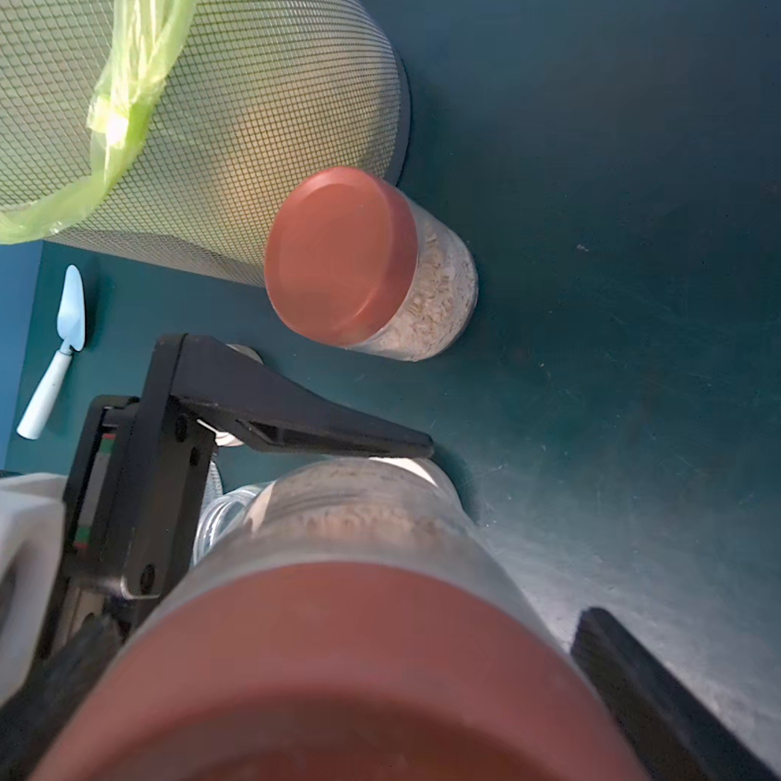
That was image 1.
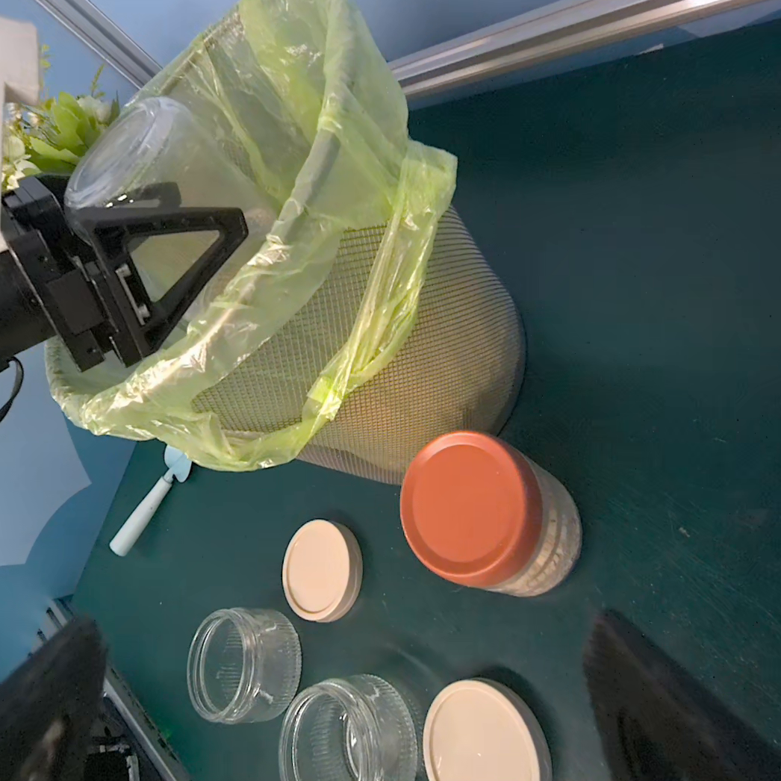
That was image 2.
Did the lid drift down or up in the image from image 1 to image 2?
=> Down.
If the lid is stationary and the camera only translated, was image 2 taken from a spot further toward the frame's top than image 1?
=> Yes.
